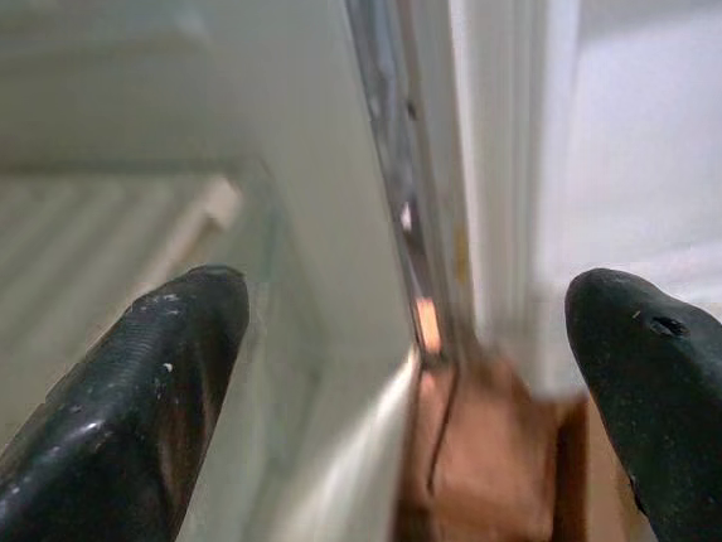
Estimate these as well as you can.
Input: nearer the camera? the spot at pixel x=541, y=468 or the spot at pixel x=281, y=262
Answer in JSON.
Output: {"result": "spot at pixel x=281, y=262"}
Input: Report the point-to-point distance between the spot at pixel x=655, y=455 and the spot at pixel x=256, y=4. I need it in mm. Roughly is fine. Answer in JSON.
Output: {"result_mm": 262}
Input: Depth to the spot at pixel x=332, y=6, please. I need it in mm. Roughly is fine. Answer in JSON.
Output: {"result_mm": 252}
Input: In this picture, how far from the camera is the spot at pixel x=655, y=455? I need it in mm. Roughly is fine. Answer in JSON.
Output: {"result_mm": 73}
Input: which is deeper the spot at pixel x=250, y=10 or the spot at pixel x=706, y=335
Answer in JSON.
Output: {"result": "spot at pixel x=250, y=10"}
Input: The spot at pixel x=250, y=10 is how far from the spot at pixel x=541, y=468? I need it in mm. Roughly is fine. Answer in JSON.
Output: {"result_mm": 428}
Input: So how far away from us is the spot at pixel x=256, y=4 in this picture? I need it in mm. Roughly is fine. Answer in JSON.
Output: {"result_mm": 255}
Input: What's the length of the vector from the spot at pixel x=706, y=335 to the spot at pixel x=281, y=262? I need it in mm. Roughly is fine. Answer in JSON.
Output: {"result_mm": 329}
